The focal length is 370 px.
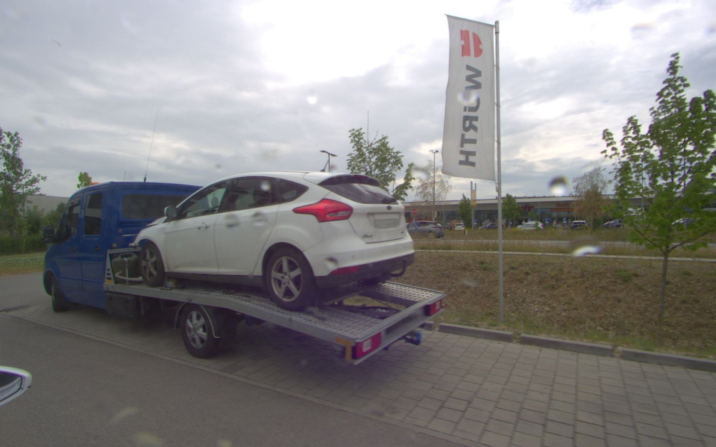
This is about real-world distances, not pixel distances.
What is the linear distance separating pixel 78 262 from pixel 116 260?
134cm

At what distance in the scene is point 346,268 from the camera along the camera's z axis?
3.47 meters

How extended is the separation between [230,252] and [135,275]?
2530mm

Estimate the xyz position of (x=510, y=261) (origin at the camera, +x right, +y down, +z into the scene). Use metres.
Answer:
(5.06, 1.21, 12.28)

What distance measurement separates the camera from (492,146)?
9813 millimetres

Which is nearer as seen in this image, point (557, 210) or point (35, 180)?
point (35, 180)

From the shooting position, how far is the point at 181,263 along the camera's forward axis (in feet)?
15.6

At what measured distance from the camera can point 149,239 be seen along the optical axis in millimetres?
5451

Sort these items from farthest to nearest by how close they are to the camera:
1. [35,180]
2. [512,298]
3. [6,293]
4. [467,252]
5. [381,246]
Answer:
[35,180]
[467,252]
[512,298]
[6,293]
[381,246]

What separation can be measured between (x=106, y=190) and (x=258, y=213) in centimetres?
350

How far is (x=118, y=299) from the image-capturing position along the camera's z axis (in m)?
5.41

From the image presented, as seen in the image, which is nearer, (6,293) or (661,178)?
(661,178)

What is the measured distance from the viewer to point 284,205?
3.85 m

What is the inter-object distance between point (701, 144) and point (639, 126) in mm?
1299

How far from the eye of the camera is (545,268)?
451 inches

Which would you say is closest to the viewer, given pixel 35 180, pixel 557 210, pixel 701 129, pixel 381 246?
pixel 381 246

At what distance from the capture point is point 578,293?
33.8 ft

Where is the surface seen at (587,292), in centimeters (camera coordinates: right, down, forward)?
(636, 184, 1019)

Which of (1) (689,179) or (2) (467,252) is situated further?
(2) (467,252)

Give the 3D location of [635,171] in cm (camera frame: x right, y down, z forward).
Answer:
(539, -98, 719)

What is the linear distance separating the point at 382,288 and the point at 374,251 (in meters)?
1.35

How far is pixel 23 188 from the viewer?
2049 cm

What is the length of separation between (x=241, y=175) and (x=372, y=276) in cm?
203
